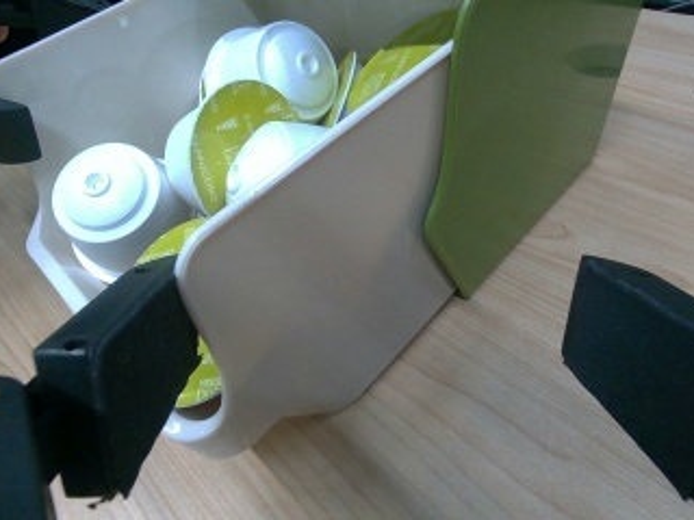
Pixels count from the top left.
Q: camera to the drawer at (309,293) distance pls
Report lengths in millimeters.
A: 104 mm.
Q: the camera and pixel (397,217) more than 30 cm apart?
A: No.
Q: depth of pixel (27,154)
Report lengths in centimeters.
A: 16.2 cm.
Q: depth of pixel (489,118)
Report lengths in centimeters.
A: 13.7 cm.
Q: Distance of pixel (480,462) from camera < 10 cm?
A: No.
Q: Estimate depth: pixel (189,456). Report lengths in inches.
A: 6.8 in.
